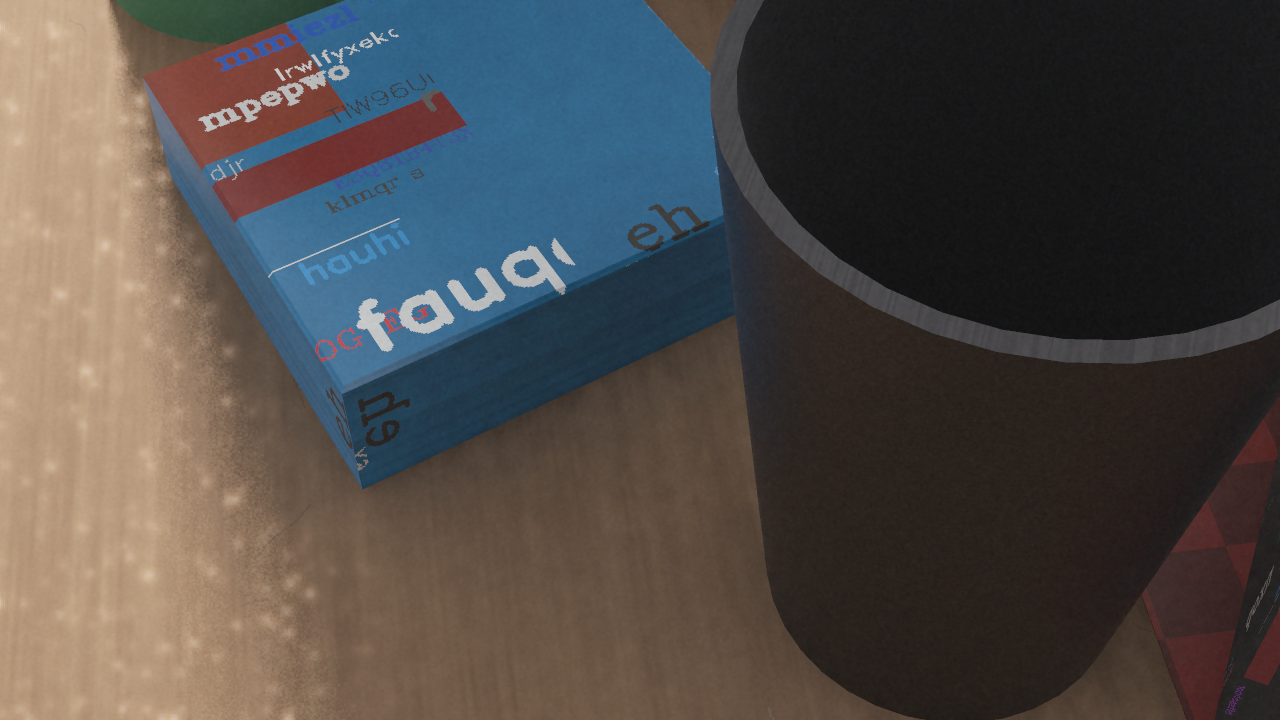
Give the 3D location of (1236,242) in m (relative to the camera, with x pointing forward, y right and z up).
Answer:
(0.235, 0.077, 0.015)

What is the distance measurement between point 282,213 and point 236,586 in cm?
6.0

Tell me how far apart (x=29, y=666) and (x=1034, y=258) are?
0.16m

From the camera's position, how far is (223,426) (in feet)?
0.98

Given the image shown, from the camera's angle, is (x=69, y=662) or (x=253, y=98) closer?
(x=69, y=662)

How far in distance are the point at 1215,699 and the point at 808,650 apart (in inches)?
2.35

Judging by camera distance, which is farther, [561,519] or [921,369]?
[561,519]

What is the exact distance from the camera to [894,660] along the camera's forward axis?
0.821 ft

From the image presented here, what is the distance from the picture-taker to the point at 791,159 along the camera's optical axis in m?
0.24

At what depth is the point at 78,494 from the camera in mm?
289

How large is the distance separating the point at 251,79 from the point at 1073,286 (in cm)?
14.2

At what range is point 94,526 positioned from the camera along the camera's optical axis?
0.936 ft

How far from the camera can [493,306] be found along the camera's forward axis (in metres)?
0.28

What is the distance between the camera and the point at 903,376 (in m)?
0.19

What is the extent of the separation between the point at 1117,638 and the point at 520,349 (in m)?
0.10

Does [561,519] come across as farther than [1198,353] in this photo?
Yes

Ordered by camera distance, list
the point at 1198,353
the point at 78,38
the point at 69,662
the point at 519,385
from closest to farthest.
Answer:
the point at 1198,353
the point at 69,662
the point at 519,385
the point at 78,38

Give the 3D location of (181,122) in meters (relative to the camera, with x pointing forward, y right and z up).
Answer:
(0.304, -0.077, 0.040)

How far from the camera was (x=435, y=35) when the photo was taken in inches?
12.49

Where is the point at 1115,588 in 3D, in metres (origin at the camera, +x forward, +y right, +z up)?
(0.233, 0.061, -0.029)

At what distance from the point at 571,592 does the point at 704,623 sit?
21 mm

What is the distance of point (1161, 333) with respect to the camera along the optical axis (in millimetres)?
254

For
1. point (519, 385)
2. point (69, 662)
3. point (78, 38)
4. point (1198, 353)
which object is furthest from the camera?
point (78, 38)
